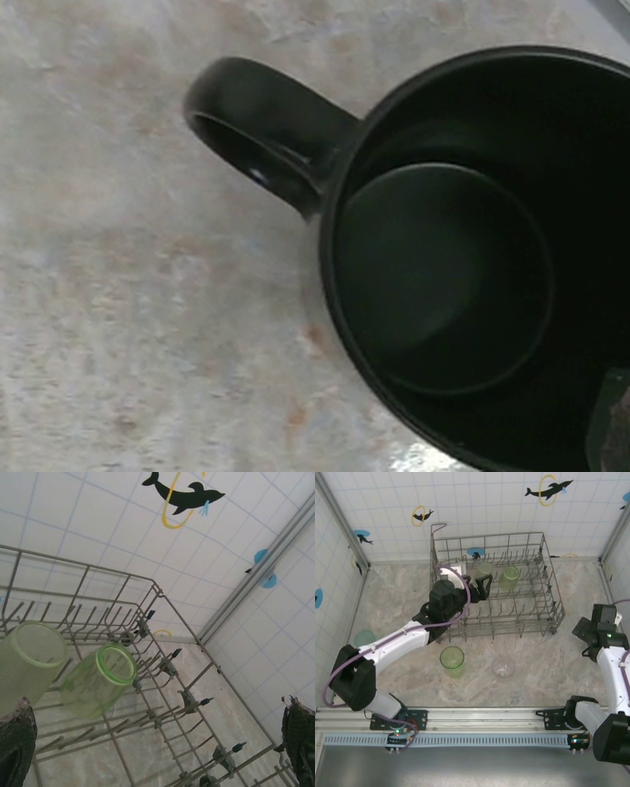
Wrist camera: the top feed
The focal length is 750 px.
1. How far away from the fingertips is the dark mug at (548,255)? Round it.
16 cm.
